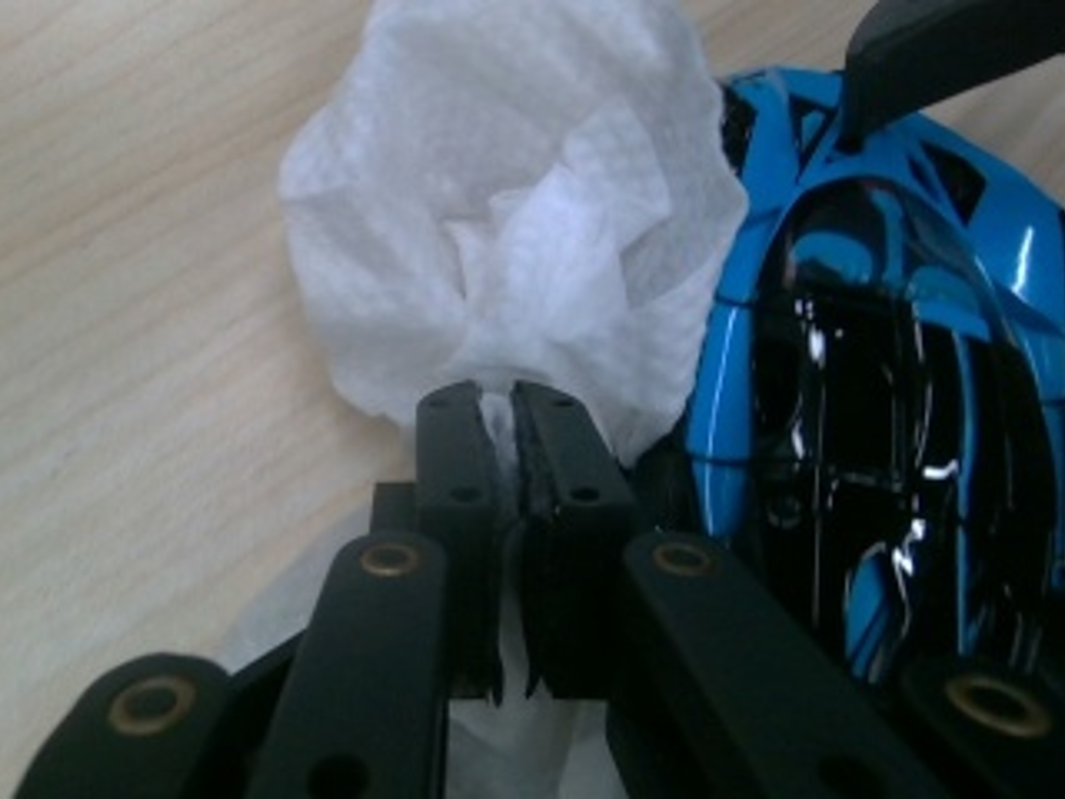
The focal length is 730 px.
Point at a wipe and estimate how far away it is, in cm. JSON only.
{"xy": [510, 191], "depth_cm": 9.9}
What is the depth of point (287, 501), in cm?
11.2
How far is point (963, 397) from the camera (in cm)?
9.4
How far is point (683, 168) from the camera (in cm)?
9.5
